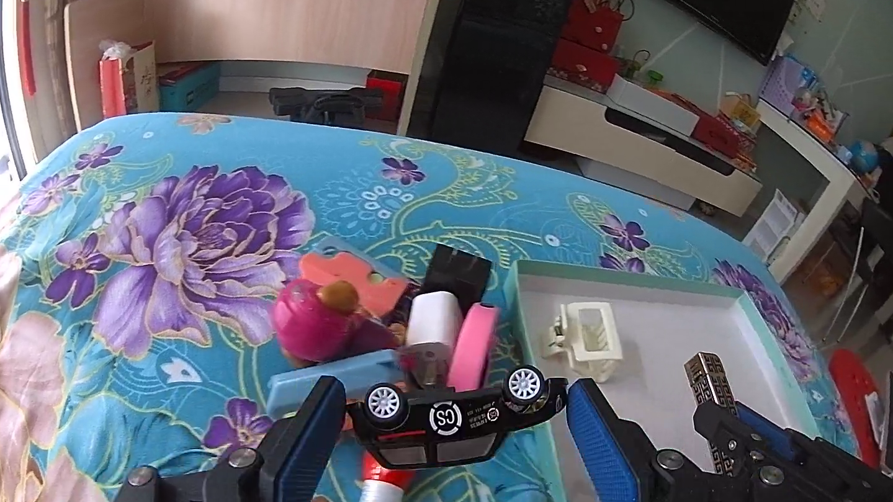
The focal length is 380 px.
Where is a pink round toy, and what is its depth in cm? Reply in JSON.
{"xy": [316, 319], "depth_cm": 15.7}
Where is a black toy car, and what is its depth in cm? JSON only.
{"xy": [433, 426], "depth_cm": 10.7}
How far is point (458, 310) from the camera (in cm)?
22.4
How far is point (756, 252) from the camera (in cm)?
143.4
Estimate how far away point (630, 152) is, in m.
1.34
